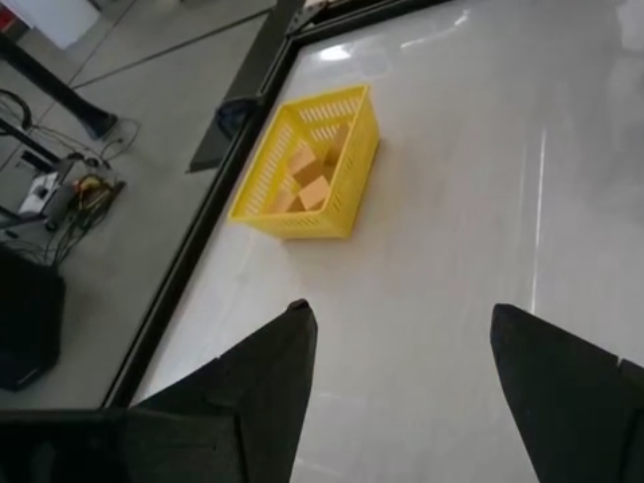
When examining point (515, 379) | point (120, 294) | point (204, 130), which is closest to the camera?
point (515, 379)

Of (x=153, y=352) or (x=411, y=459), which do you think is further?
(x=153, y=352)

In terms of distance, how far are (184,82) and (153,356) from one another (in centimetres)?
332.1

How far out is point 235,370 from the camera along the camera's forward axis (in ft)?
0.232

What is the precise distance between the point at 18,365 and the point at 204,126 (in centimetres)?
159.7

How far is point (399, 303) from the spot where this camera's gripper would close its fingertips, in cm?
23.4

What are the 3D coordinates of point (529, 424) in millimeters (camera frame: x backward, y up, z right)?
(-82, -37, 42)

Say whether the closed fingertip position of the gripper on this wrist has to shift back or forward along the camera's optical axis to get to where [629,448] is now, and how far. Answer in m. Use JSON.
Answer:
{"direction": "back", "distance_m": 0.053}

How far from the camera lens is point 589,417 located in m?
0.063

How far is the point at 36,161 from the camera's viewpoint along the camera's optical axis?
12.038ft

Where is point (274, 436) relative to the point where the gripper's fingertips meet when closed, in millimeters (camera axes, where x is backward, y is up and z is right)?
(33, -13, -29)

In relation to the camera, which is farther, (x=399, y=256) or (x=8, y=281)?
(x=8, y=281)

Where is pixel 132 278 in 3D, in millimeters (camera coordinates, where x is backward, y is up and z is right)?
(-2272, -185, -942)

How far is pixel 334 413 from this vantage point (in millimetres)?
317

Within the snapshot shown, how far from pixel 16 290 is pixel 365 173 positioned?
2540mm

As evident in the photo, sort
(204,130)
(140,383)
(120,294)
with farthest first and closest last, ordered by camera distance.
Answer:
(204,130)
(120,294)
(140,383)

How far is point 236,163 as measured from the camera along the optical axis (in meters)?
0.568

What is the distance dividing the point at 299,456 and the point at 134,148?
3.251 m

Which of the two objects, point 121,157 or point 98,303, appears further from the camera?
point 121,157

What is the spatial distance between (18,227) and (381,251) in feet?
12.301

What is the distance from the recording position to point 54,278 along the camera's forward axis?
8.731 ft

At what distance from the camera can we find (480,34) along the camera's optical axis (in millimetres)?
460

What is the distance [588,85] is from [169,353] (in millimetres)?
463

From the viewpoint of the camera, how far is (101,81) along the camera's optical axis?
436.7 centimetres

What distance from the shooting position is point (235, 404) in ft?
0.198

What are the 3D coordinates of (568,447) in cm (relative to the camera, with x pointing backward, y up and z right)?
(-6.9, -3.5, 4.2)

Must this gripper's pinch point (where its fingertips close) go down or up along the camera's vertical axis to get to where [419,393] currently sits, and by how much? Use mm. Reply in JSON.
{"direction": "down", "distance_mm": 84}
